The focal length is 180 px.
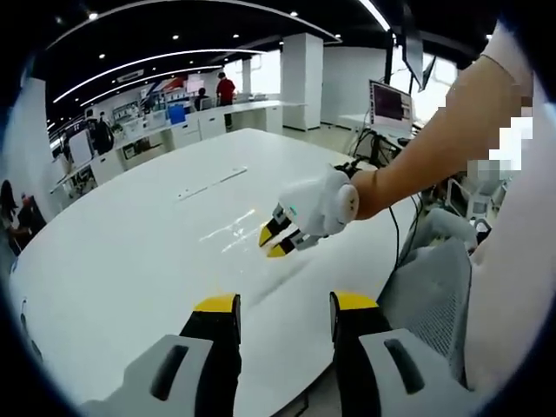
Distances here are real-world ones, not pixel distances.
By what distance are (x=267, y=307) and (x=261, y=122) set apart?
3.236m

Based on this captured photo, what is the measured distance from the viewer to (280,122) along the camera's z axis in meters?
3.217

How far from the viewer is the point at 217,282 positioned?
1.014 feet

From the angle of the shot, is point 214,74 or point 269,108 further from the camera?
point 214,74

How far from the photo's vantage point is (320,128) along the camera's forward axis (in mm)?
4536

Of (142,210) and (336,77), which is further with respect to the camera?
(336,77)

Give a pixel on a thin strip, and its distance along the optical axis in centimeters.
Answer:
(213, 182), 60.1 centimeters

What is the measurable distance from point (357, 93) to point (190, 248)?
5.076 m

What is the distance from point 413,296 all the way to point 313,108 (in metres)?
4.673

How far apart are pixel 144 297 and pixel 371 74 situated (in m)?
5.287

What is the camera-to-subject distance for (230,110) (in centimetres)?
248.8

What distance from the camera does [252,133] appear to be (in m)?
1.150

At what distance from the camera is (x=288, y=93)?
3.948m

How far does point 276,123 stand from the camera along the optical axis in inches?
124.31

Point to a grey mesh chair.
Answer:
(434, 287)

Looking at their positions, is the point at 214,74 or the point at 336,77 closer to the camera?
the point at 336,77

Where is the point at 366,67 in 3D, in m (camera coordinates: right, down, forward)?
(2.104, -3.577, 3.271)

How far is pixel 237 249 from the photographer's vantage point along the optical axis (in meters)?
0.375

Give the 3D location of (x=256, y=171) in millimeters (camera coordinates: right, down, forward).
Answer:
(-98, -138, 670)
